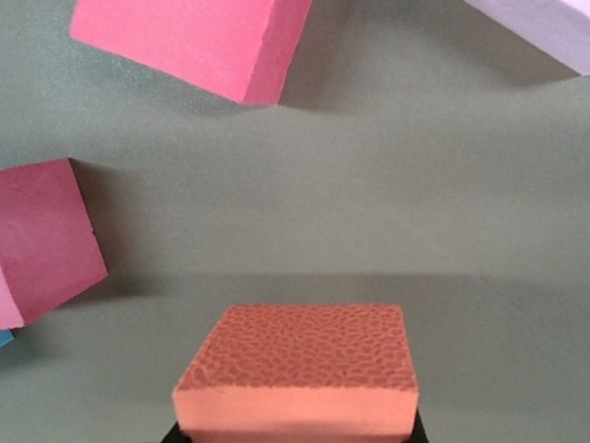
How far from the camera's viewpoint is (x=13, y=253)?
206 mm

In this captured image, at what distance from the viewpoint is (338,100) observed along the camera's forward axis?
22.2cm

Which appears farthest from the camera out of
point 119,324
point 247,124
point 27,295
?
point 119,324

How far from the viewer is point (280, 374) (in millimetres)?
134

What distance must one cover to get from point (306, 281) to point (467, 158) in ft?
0.302

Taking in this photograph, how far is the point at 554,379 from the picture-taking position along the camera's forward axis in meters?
0.233

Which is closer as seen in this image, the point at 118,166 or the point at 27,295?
the point at 27,295

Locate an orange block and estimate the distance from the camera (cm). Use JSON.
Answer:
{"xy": [298, 411], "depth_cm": 12.9}

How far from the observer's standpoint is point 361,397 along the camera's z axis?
126 millimetres

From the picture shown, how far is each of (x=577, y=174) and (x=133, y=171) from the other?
0.199 meters

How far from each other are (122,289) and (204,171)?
7.5 centimetres

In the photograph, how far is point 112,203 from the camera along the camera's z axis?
0.252 m

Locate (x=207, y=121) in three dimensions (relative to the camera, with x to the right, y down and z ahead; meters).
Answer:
(-0.038, -0.044, 0.235)

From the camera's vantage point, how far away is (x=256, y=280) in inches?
9.76

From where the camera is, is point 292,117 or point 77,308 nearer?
point 292,117

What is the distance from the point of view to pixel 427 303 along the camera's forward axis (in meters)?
0.235

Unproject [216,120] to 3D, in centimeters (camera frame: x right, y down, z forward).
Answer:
(-3.4, -4.5, 23.4)

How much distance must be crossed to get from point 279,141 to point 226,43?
0.070 m
